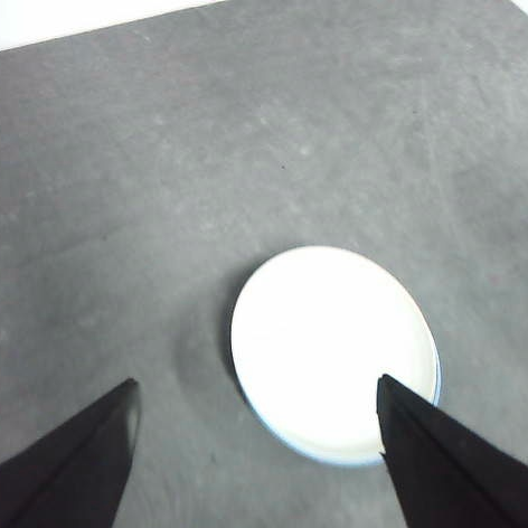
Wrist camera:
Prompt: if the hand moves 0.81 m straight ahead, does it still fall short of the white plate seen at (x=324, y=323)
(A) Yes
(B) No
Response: (B)

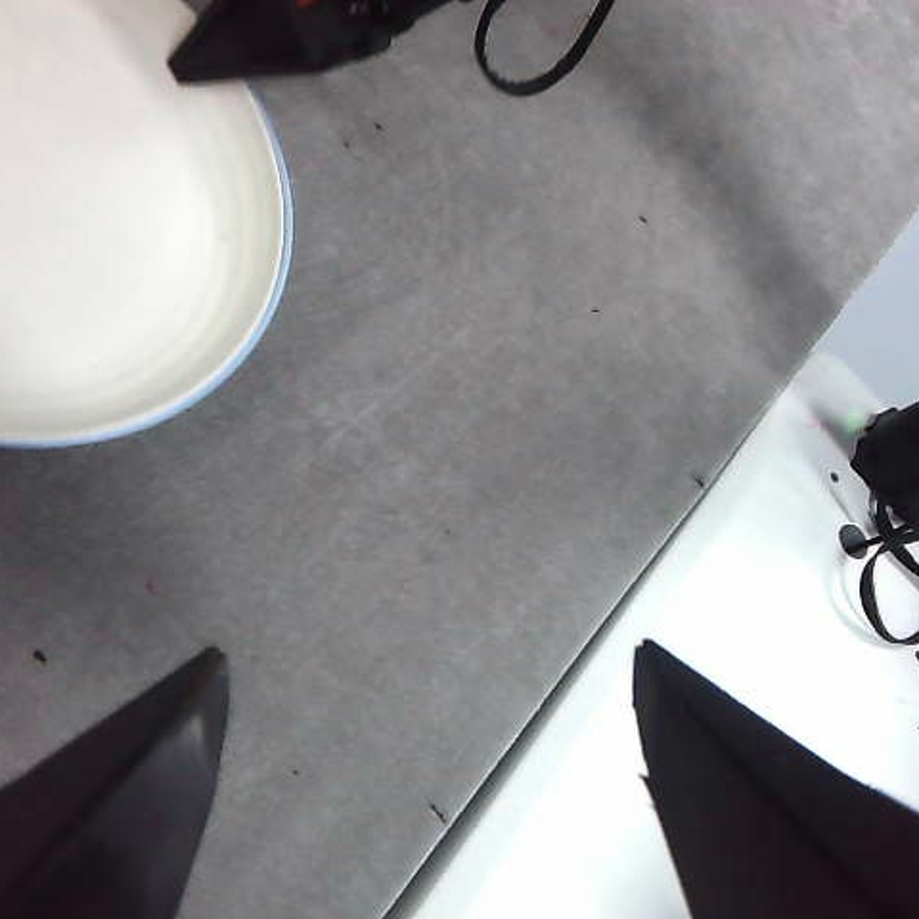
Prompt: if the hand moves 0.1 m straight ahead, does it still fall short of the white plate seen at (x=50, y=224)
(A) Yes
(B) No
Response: (A)

